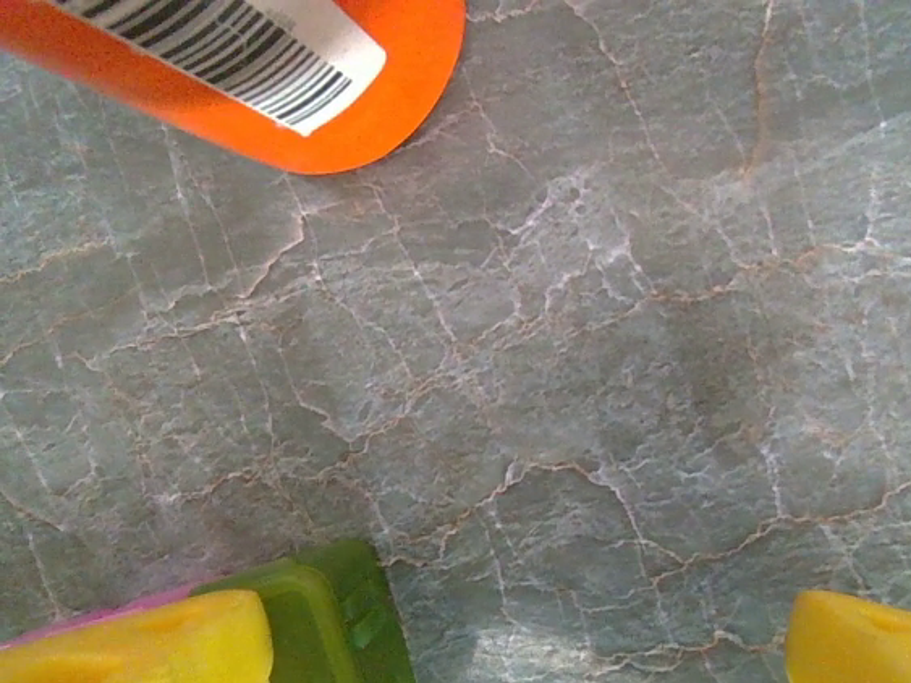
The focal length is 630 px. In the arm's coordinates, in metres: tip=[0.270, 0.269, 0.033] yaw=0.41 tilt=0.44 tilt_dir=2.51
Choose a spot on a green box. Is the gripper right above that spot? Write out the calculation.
Green box: at (332, 664)
Spot straight below the gripper: (549, 578)
Offset right in the picture ≈ -0.030 m
Offset up in the picture ≈ -0.008 m
Picture right, in the arm's axes = (cos(yaw), sin(yaw)) = (cos(0.41), sin(0.41)) = (0.917, 0.399)
Picture up, in the arm's axes = (-sin(yaw), cos(yaw)) = (-0.399, 0.917)
Move = offset right × picture right + offset up × picture up = -0.030 × (0.917, 0.399) + (-0.008) × (-0.399, 0.917) = (-0.024, -0.019) m
Target = tip + move = (0.270, 0.269) + (-0.024, -0.019) = (0.246, 0.250) m
Length of the move = √((-0.024)² + (-0.019)²) = 0.031 m
Lined up (within 0.02 m)? 0.031 ≥ 0.02, so no
